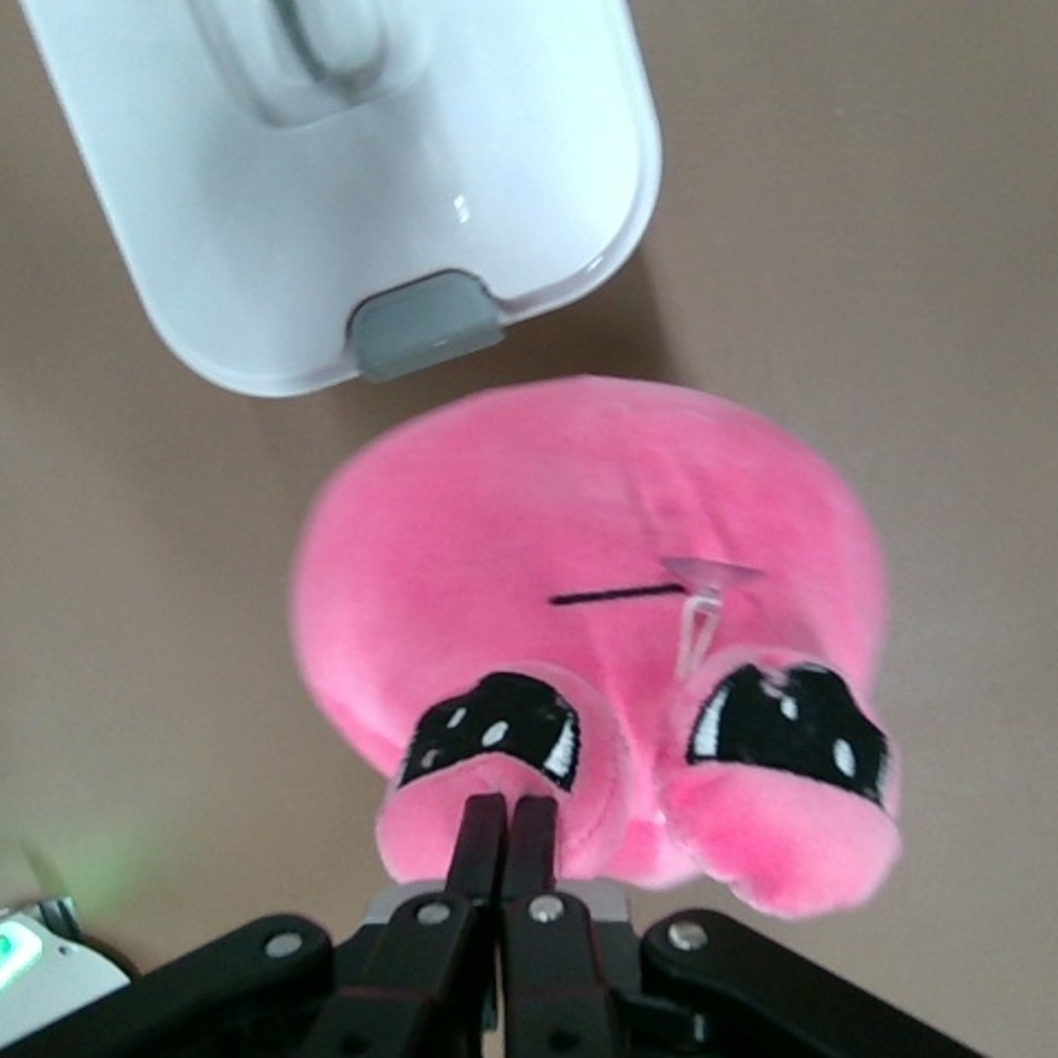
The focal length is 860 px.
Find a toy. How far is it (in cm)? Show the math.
Position in the image: (589, 594)
Edge pixels: (290, 609), (874, 663)
Apparent size = sqrt((874 - 290)^2 + (663 - 609)^2) = 586 px
Real size: about 15.3 cm
Depth = focal length * real size / apparent size = 860 * 15.3 / 586 = 22.5 cm
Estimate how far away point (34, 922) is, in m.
0.631
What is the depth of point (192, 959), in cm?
10.7
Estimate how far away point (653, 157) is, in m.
0.352
